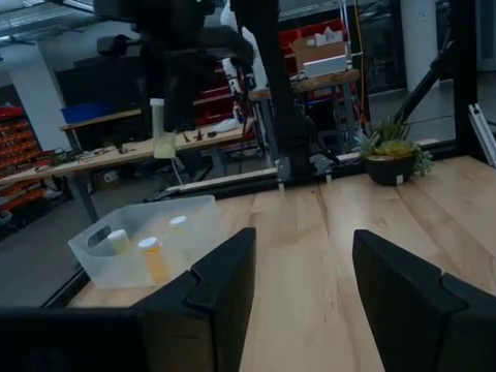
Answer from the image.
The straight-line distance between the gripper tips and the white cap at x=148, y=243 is 408 mm.
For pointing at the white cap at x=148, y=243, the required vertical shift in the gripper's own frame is down.
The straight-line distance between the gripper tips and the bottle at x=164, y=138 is 298 mm.
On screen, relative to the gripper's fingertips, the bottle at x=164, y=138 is higher.
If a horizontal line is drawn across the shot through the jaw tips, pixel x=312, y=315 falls below it.
